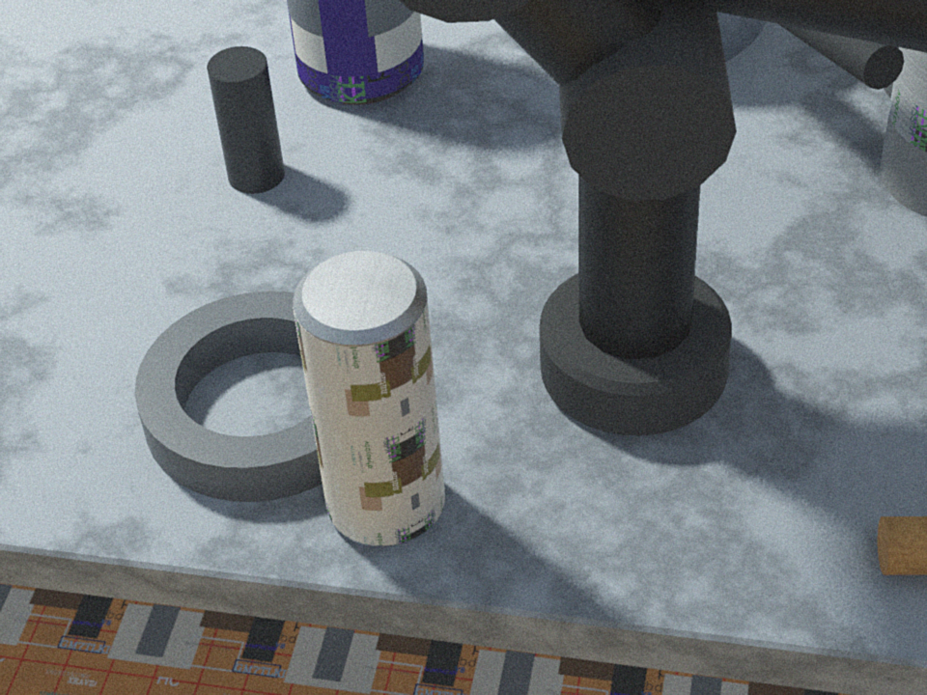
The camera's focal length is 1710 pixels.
The can at 372,395 vs the cylinder at 246,119: is the first one nearer the camera?
A. Yes
B. No
A. Yes
Who is nearer to the camera, pixel 418,287 or pixel 319,6?
A. pixel 418,287
B. pixel 319,6
A. pixel 418,287
Nearer to camera: pixel 222,109, or pixel 692,121?
A. pixel 222,109
B. pixel 692,121
B. pixel 692,121
Which one is less deep in the scene, pixel 576,354 or pixel 358,289?
A. pixel 358,289
B. pixel 576,354
A. pixel 358,289
Is distance camera to pixel 922,546 smaller than 600 millimetres?
A. Yes
B. No
B. No
Give an estimate of the distance between the cylinder at 246,119 and the can at 372,395.
A. 481 millimetres
B. 262 millimetres
B. 262 millimetres
Let me check the distance from pixel 576,354 to pixel 358,289.
A. 233 millimetres
B. 144 millimetres
B. 144 millimetres
